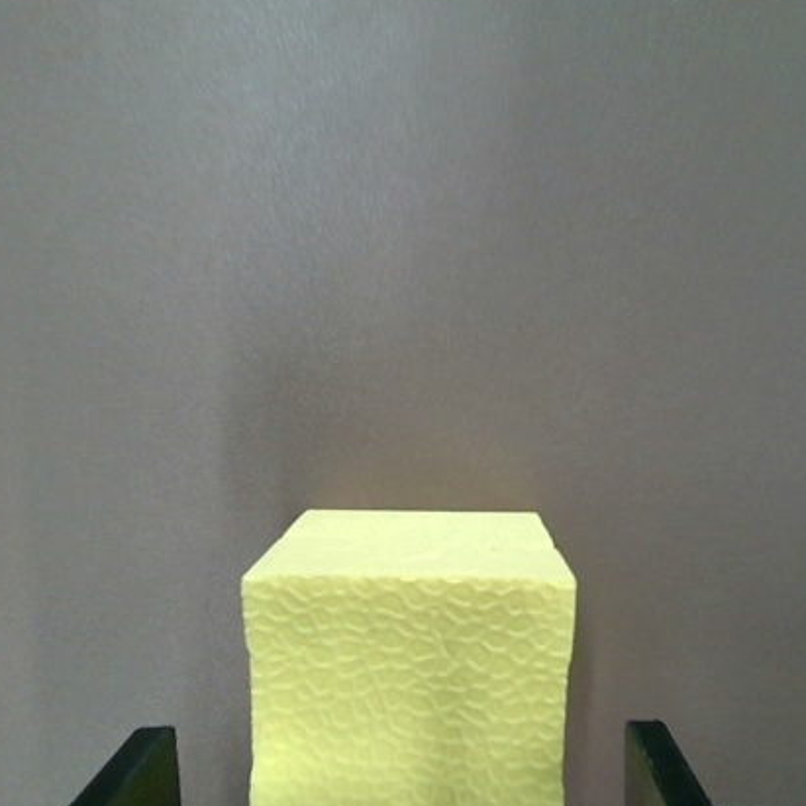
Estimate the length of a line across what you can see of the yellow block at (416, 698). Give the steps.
True size ≈ 5.4 cm
Edge pixels: (252, 696), (564, 700)
Size in the image = √((564 - 252)² + (700 - 696)²) = 312 px
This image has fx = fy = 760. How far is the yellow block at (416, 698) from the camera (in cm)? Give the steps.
Depth = focal length · true size / size in the image = 760 · 5.4 / 312 = 13.2 cm
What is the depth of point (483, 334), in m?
0.19
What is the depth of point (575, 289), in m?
0.19
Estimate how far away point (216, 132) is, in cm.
18.3
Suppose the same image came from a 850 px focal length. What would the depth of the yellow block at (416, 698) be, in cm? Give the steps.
Depth = focal length · true size / size in the image = 850 · 5.4 / 312 = 14.7 cm
